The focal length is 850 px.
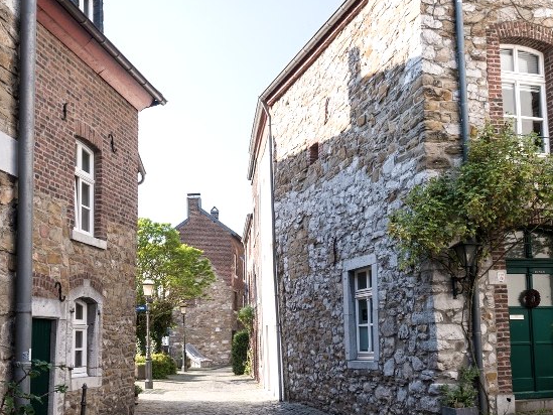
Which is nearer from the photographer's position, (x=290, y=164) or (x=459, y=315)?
(x=459, y=315)

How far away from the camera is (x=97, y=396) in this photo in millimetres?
12058

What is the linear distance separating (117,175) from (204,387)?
13.7 meters

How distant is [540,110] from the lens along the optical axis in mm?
11503

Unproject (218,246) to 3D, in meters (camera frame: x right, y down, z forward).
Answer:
(-3.19, 2.10, 46.26)

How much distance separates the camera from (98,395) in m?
12.1

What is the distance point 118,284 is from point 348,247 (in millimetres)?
3652

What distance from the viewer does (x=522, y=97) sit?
11.4 meters

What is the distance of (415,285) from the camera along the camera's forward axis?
10800 millimetres

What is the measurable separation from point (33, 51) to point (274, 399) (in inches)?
576

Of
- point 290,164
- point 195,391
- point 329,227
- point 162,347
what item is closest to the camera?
point 329,227

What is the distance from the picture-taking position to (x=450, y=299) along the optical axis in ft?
34.1

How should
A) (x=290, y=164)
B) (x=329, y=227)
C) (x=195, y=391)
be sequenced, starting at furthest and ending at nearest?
(x=195, y=391) > (x=290, y=164) > (x=329, y=227)

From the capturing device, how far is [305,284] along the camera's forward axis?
16198 millimetres

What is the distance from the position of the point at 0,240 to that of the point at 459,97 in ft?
22.6

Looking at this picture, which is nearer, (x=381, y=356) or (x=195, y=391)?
(x=381, y=356)

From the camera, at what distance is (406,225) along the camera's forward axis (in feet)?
33.9

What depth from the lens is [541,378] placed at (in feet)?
36.3

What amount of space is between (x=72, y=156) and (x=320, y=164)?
523cm

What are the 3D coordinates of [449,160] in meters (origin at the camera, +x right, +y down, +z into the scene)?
(2.13, -0.58, 10.58)

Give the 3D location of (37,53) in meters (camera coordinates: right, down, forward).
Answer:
(-2.85, -1.84, 10.01)

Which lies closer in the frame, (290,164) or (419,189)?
(419,189)

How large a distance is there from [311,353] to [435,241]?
644cm
